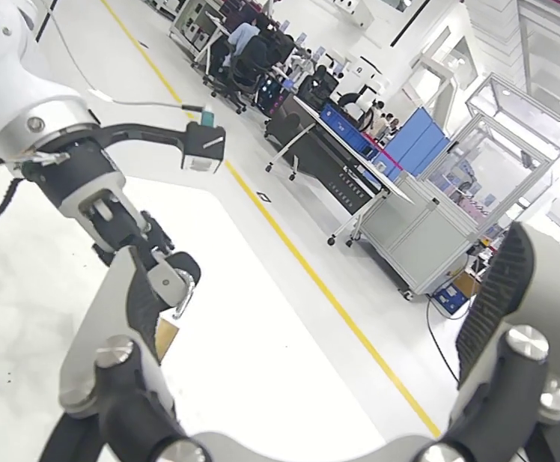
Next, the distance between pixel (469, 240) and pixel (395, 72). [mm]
4341

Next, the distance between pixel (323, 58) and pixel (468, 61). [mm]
2961

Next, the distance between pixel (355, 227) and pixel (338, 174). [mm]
546

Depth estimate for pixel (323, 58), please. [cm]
518.5

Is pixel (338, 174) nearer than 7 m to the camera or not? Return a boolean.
True

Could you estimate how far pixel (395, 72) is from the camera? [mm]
6224

